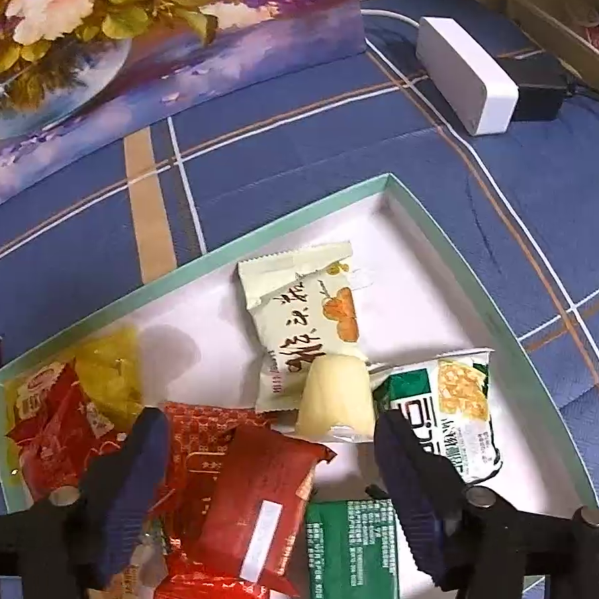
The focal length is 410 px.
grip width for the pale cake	3 centimeters
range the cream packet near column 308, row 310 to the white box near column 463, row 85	21 centimeters
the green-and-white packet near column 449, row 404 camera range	17 centimeters
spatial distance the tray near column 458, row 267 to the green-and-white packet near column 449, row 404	7 centimeters
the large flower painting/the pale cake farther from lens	the large flower painting
